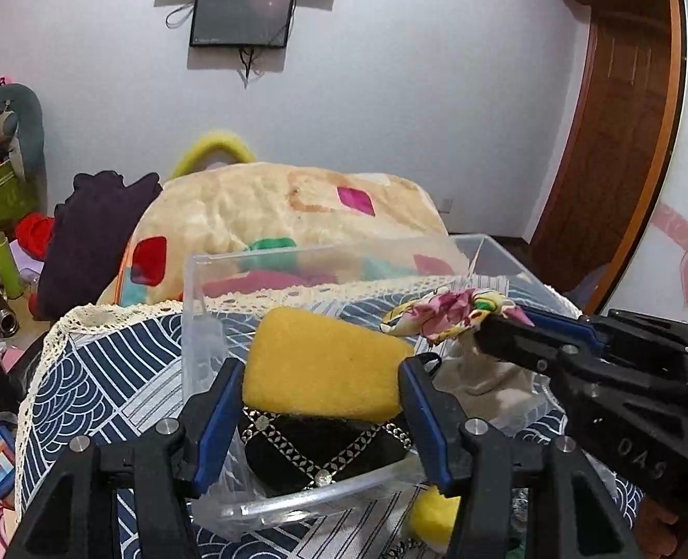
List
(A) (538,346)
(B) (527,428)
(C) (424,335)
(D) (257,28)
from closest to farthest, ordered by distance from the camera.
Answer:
(A) (538,346), (C) (424,335), (B) (527,428), (D) (257,28)

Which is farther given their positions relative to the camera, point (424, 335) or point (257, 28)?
point (257, 28)

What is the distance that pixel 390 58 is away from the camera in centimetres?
120.8

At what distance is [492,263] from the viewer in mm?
269

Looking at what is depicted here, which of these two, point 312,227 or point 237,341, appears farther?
point 312,227

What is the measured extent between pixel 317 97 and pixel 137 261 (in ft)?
3.695

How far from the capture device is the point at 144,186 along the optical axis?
1.978 ft

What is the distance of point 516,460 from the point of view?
0.063m

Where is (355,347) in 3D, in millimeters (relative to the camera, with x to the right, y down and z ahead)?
(4, 24, 114)

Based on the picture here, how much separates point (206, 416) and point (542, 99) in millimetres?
2292

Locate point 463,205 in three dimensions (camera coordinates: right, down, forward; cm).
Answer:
(74.4, -45.8, 185.1)

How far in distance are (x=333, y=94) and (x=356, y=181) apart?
76.2 cm

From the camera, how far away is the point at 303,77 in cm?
117.2

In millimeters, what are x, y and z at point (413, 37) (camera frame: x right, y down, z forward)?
(349, -1139, 1158)

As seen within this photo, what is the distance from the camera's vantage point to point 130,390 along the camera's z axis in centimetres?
17.7

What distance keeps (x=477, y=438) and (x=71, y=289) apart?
629 millimetres

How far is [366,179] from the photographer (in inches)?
31.47

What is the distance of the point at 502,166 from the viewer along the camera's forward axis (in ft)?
5.744

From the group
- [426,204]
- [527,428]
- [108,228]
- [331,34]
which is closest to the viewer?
[527,428]

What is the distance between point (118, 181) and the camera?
63.1 cm

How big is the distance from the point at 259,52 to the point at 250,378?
1.403 metres

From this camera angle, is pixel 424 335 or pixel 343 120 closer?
pixel 424 335

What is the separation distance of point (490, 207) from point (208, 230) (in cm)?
189.5
